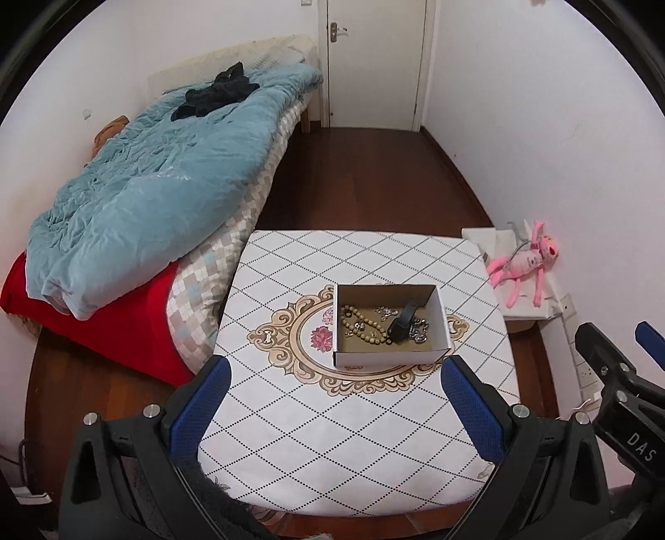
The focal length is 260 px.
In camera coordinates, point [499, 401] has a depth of 0.071 m.
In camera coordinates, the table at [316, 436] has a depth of 0.342 m.
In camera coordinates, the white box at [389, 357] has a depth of 0.371 m.
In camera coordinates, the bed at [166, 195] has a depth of 0.444 m.
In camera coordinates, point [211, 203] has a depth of 0.511 m.
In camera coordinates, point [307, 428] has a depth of 0.350 m.
